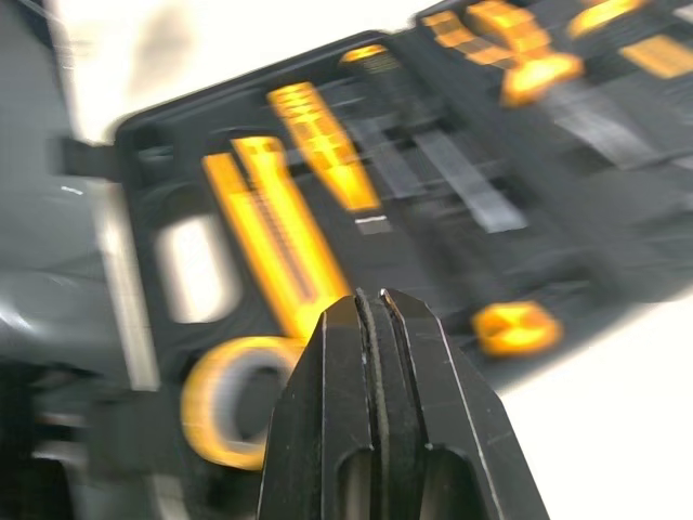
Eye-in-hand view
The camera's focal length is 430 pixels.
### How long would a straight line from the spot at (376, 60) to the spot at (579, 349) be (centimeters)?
approximately 19.7 cm

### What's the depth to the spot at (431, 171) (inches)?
approximately 8.3 in

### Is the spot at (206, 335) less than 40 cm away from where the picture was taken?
yes

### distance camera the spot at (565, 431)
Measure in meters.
approximately 0.150 m

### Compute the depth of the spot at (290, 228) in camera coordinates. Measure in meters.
approximately 0.202 m

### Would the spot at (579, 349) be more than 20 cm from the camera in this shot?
no

